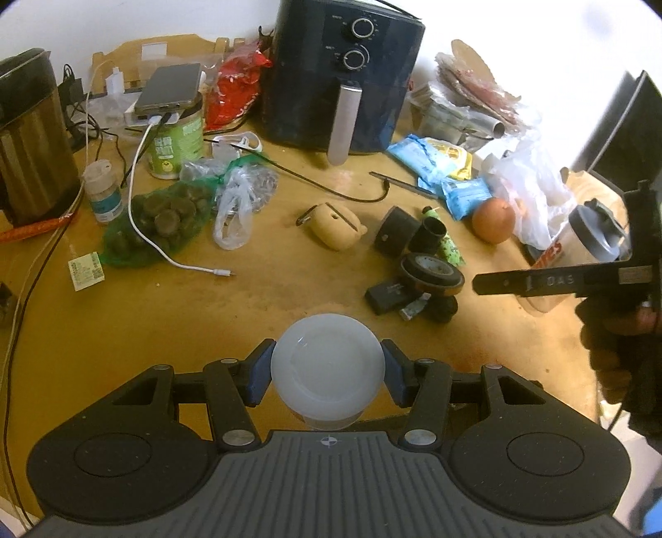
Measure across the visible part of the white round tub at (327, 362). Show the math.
Physical size ~ 4.9 cm
Opposite edges: (289, 409), (366, 326)
Size in the image = sqrt((366 - 289)**2 + (409 - 326)**2) = 113 px
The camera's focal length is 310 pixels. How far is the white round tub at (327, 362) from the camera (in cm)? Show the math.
Distance = focal length * physical size / size in the image = 310 * 4.9 / 113 = 13.4 cm
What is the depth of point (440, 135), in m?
0.57
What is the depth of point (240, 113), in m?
0.53
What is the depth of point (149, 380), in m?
0.08
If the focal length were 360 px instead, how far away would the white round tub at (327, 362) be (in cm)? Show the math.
Distance = focal length * physical size / size in the image = 360 * 4.9 / 113 = 15.6 cm
